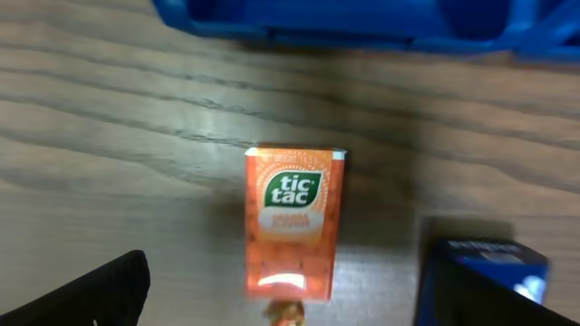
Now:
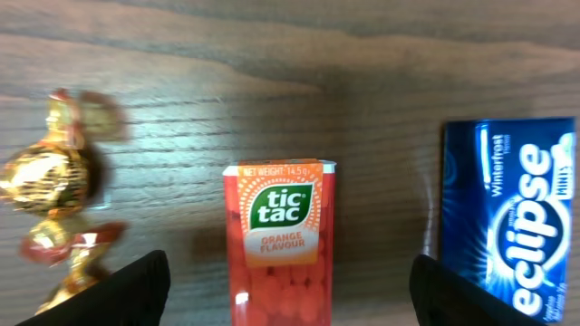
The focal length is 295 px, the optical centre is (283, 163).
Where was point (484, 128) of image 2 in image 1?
moved
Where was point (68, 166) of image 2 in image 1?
out of view
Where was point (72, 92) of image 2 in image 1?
out of view
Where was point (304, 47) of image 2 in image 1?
out of view
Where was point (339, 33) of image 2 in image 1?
out of view
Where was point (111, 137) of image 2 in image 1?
out of view
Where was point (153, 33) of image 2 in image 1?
out of view
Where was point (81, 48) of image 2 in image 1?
out of view
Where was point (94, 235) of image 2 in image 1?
out of view
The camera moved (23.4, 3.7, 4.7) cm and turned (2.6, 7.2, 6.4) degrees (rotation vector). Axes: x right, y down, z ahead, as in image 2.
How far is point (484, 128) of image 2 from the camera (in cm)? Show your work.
Same point in image 1: it moved, so can't triangulate
Depth: about 9.9 cm
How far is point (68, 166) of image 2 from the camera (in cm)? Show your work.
Same point in image 1: out of view, so can't triangulate
Depth: about 9.7 cm
